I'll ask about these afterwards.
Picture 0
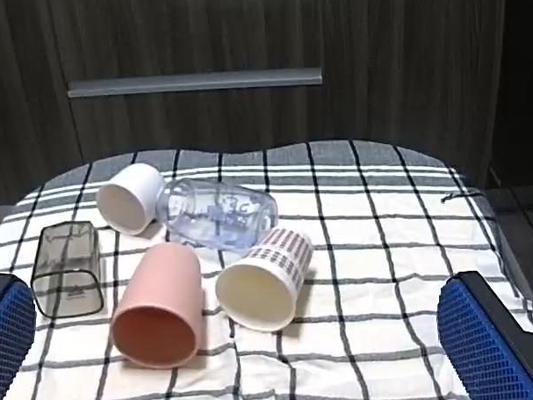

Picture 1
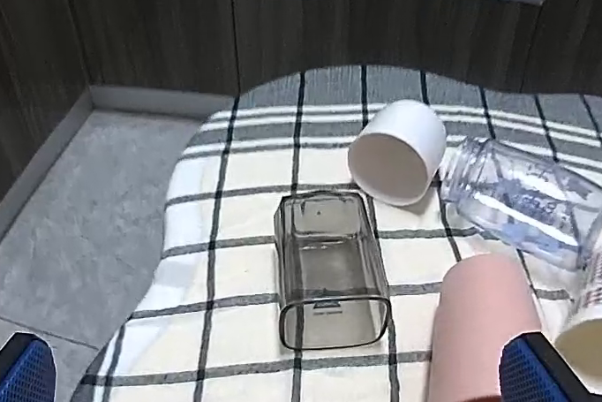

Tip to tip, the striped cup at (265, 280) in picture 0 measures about 100 mm.
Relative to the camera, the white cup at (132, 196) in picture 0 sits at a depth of 585 mm.
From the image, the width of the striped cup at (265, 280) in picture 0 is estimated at 69 mm.
